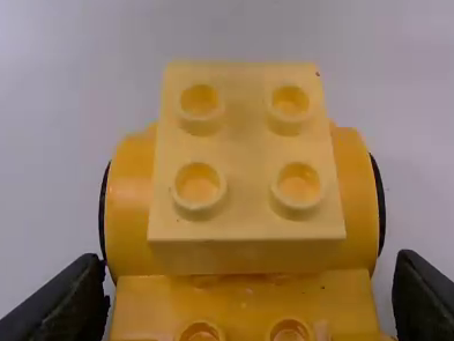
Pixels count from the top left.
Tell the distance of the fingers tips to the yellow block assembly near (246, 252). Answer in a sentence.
From the fingertips, the distance to the yellow block assembly near (246, 252) comes to 1.9 centimetres.

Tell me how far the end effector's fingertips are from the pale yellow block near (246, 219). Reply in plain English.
Distance from the fingertips to the pale yellow block near (246, 219): 2.5 centimetres.

